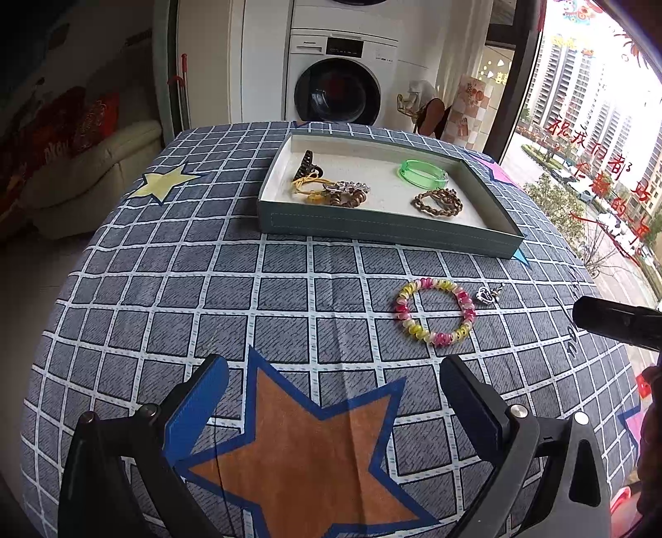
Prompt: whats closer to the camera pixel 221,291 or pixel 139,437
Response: pixel 139,437

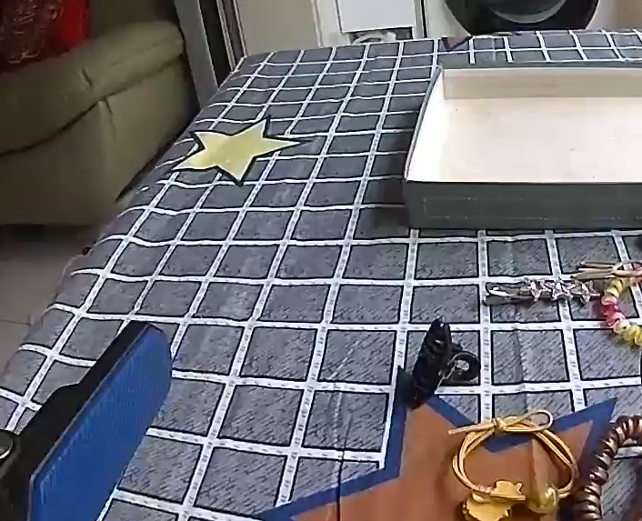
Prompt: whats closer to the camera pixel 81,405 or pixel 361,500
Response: pixel 81,405

